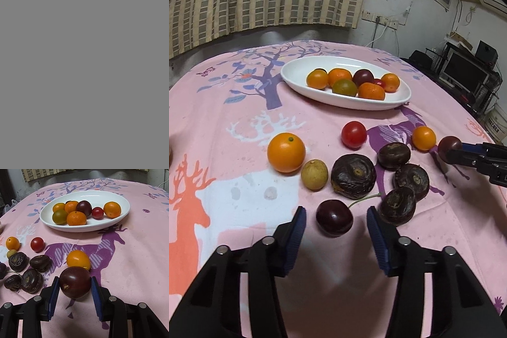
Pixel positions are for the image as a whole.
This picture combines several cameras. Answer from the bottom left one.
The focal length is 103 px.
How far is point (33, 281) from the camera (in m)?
0.147
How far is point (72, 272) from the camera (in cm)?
11.6
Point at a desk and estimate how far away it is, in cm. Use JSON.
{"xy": [150, 256], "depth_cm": 14.9}
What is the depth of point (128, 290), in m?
0.127
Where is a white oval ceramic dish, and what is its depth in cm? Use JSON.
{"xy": [125, 206], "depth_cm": 23.5}
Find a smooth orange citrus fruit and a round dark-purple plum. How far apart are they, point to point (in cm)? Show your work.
Smooth orange citrus fruit: at (78, 260), depth: about 14.7 cm
Round dark-purple plum: at (75, 284), depth: about 10.9 cm
Offset across the image: about 2.4 cm
Depth offset = 14.7 - 10.9 = 3.8 cm
Total distance = sqrt(offset across the image^2 + depth offset^2) = sqrt(2.4^2 + 3.8^2) = 4.5 cm
